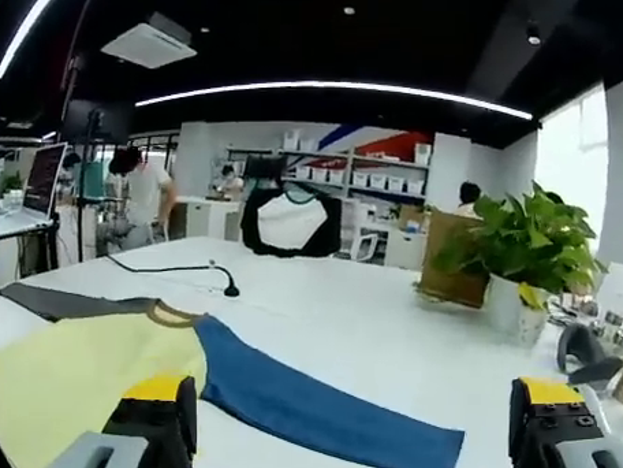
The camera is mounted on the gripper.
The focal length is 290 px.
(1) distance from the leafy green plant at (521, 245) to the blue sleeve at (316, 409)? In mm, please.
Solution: 519 mm.
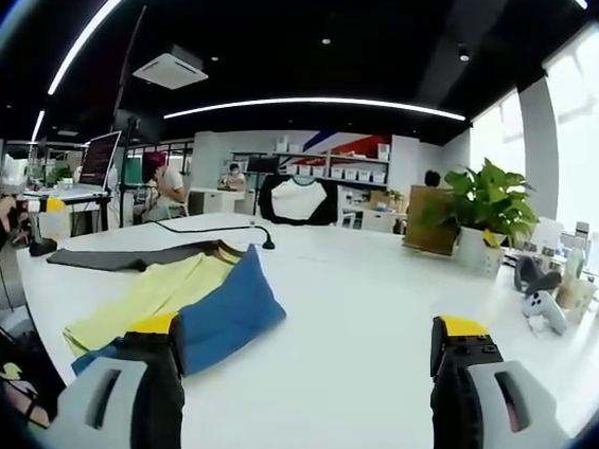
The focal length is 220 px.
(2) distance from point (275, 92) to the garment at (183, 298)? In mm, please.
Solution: 4377 mm.
